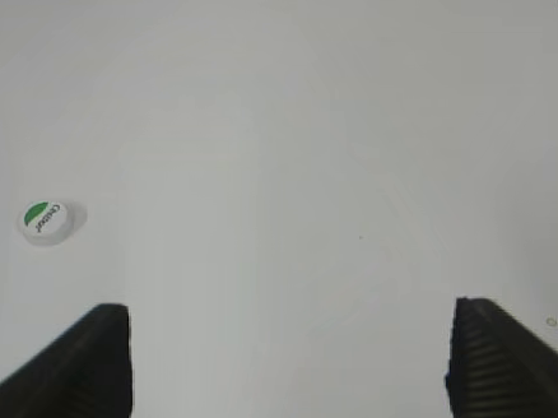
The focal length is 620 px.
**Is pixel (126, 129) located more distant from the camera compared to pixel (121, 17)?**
no

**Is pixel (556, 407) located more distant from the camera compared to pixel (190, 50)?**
no

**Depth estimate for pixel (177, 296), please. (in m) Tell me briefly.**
Close to 0.382 m.

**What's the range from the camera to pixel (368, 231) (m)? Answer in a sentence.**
It's roughly 0.408 m from the lens.

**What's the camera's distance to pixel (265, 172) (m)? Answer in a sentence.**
Pixel (265, 172) sits about 0.438 m away.

